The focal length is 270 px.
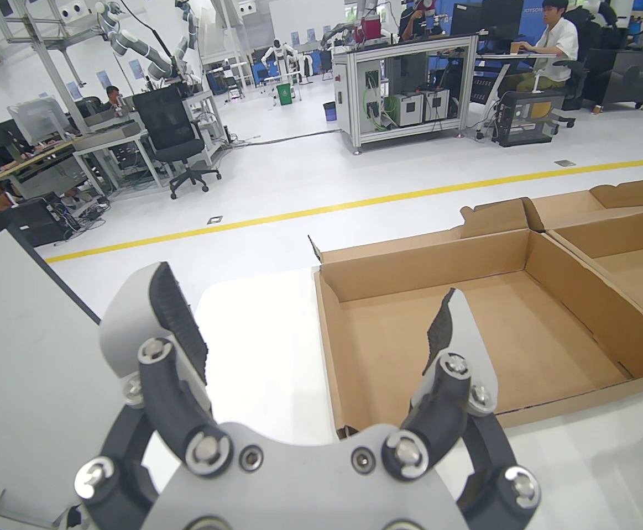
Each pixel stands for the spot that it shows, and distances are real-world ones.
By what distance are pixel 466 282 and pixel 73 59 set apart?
216.23 inches

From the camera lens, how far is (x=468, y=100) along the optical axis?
276.4 cm

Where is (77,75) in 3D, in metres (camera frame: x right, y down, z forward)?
(-3.252, -2.541, 3.151)

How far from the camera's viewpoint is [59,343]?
411 millimetres

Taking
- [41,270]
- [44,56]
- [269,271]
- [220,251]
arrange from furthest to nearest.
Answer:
[44,56] → [220,251] → [269,271] → [41,270]

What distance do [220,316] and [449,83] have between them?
358.8 cm

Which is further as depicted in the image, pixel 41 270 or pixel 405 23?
pixel 405 23

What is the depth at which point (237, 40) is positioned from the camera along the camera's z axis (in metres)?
5.347

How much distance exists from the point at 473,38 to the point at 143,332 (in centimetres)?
344.3

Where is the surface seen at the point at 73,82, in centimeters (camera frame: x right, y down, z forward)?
(-337.4, -250.4, 321.6)

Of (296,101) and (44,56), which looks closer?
(44,56)

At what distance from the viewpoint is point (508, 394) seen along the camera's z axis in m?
0.269

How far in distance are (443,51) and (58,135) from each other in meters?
4.583

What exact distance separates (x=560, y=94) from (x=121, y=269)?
13.510ft

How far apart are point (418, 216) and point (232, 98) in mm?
5770

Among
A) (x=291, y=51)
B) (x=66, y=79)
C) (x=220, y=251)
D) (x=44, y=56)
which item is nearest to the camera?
(x=220, y=251)

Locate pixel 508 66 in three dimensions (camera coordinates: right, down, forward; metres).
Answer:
(1.757, -1.860, 2.451)

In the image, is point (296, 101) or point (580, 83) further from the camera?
point (296, 101)

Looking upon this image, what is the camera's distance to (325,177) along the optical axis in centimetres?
255.9

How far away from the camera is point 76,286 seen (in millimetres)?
1796

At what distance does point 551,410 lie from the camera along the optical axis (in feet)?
0.744

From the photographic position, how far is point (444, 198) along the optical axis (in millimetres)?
1980

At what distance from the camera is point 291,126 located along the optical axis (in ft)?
13.535
